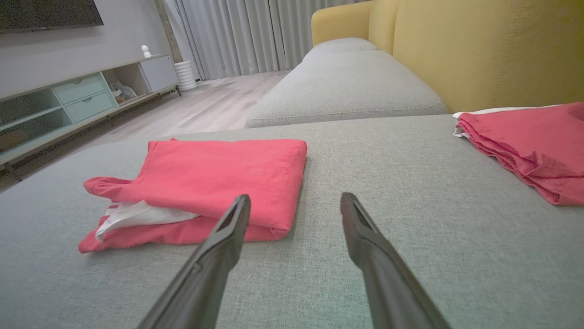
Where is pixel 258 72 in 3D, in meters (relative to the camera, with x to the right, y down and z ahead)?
(-0.542, -1.744, 3.557)

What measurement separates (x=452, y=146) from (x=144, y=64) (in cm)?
293.7

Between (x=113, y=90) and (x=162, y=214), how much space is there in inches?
111.01

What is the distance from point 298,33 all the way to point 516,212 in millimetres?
3683

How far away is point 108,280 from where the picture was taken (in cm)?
18.8

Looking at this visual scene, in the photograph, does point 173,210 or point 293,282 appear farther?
point 173,210

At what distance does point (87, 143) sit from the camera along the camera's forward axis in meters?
1.812

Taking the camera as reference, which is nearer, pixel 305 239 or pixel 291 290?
pixel 291 290

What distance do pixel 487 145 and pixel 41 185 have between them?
26.40 inches

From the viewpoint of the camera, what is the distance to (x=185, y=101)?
101.33 inches

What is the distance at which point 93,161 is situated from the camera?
41.6 centimetres

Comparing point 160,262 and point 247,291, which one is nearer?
point 247,291

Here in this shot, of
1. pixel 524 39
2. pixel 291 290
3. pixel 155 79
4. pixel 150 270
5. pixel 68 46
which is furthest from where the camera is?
pixel 155 79

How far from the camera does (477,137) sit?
0.265 meters

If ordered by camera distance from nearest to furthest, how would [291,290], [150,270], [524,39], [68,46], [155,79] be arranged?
[291,290] < [150,270] < [524,39] < [68,46] < [155,79]

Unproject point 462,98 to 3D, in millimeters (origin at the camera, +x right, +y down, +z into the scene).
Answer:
(428, -212, 553)

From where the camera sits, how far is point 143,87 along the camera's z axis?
7.817 ft

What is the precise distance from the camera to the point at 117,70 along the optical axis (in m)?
2.316

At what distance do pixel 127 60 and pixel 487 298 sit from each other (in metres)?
3.393

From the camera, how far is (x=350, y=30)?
91.23 inches

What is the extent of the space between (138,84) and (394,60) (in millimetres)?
2590

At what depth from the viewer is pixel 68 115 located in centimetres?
165.0

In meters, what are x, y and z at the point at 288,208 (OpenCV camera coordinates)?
(-0.004, 0.022, 0.188)
